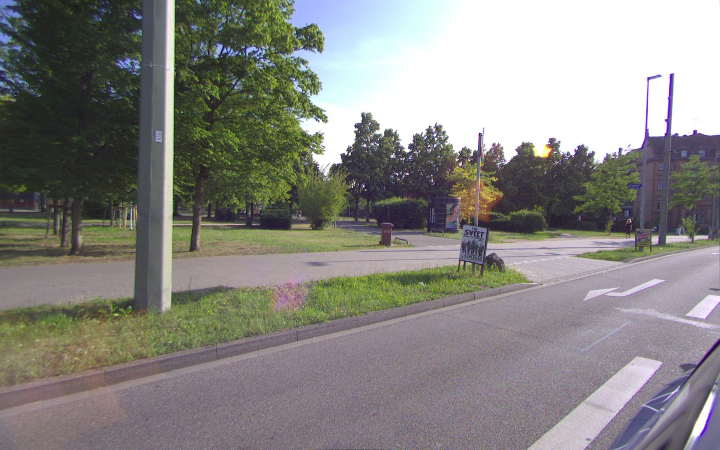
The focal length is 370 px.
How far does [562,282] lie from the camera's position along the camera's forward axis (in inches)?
365

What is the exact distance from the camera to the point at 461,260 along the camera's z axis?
9307 mm

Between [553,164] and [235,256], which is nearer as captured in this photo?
[235,256]

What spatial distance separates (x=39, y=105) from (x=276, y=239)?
972 centimetres

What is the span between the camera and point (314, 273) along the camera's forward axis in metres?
8.22

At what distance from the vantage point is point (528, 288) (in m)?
8.36

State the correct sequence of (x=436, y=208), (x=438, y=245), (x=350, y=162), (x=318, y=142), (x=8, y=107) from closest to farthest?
1. (x=8, y=107)
2. (x=318, y=142)
3. (x=438, y=245)
4. (x=436, y=208)
5. (x=350, y=162)

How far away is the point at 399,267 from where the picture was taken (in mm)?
9586

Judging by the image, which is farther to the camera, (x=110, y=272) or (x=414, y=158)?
(x=414, y=158)

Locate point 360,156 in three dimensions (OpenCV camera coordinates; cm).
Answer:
(63, -774, 4654)

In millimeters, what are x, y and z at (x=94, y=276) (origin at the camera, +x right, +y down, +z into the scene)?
(-4788, 981, 6841)

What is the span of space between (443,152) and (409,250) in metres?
36.9

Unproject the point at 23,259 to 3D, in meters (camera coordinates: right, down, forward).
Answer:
(-7.30, 0.82, 8.18)

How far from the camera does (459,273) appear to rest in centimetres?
899

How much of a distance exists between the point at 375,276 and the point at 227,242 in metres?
8.46

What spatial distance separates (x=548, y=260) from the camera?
510 inches

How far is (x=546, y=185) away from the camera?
176 feet

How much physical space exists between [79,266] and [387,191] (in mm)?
41177

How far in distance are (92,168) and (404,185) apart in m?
51.5

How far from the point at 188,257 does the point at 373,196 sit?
37.7m

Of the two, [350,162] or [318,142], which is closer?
[318,142]

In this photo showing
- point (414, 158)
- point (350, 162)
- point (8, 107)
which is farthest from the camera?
point (414, 158)

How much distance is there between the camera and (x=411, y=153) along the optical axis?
56.4m
